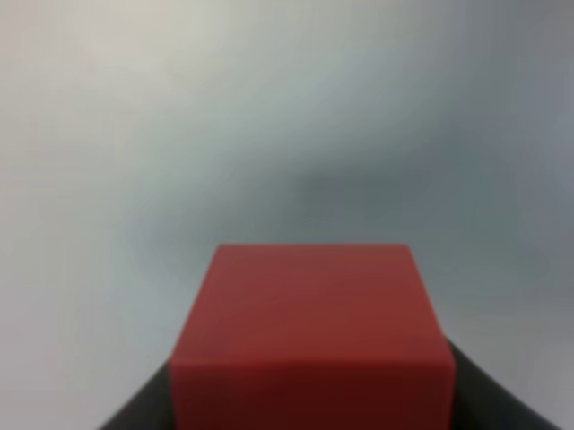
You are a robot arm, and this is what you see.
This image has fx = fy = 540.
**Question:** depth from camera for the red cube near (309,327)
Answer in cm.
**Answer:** 9.3

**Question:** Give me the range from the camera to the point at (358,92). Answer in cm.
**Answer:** 14.2

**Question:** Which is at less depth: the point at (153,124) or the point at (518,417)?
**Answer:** point at (518,417)

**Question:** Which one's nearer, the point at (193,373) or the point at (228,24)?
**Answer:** point at (193,373)

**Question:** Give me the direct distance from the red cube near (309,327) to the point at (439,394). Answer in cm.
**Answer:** 2.3

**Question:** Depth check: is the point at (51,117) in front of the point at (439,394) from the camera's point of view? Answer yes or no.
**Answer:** No

